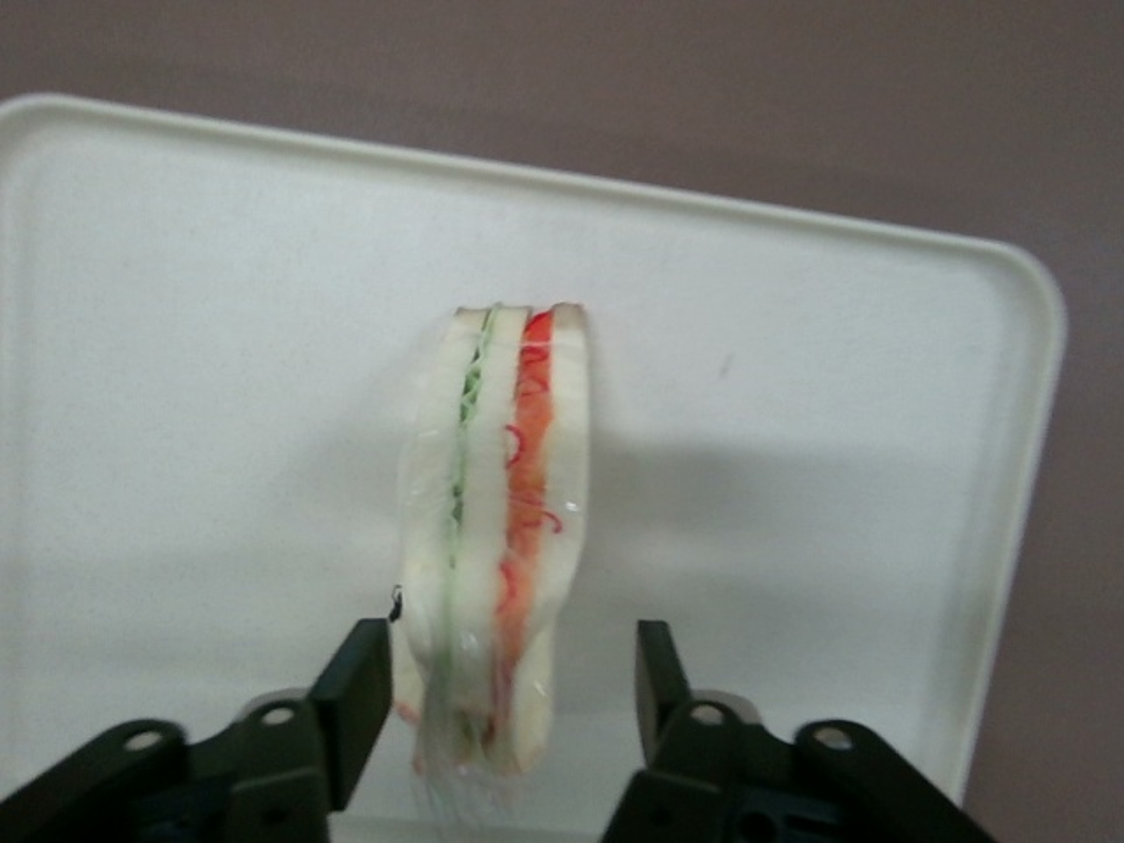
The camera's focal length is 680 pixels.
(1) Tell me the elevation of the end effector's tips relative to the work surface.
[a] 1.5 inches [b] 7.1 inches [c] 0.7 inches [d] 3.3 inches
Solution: d
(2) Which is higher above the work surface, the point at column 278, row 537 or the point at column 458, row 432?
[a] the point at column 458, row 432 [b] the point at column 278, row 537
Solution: a
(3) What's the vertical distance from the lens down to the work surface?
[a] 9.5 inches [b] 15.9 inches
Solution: a
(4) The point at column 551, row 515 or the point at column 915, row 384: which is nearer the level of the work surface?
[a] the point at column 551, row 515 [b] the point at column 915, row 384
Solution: b
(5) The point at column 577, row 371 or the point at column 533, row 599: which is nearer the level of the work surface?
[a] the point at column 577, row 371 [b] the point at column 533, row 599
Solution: a
